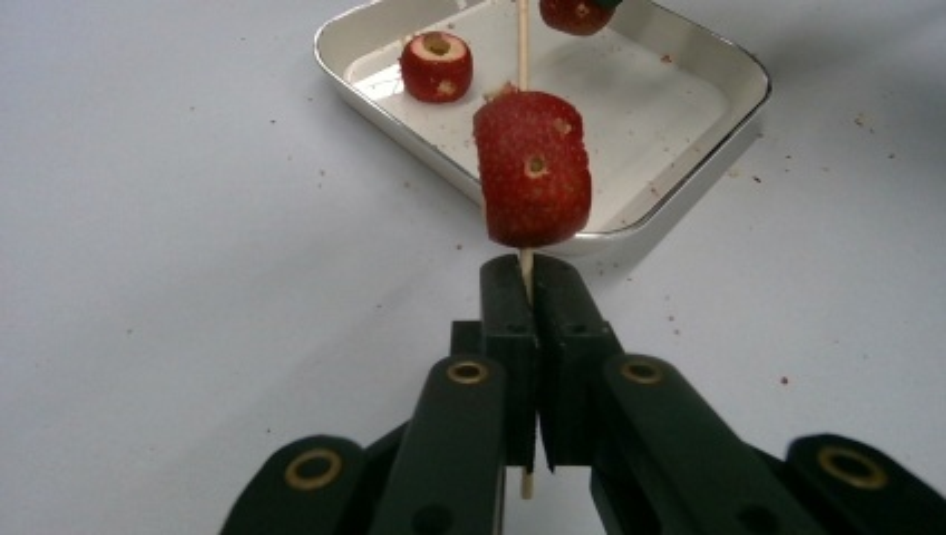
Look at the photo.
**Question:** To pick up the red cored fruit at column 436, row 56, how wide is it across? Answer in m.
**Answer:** 0.03 meters wide.

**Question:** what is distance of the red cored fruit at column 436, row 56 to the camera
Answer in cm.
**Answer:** 18 centimeters or so.

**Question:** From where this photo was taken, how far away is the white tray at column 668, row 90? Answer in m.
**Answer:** Approximately 0.22 meters.

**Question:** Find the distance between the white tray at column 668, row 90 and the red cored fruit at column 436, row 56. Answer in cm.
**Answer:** It's about 11 centimeters.

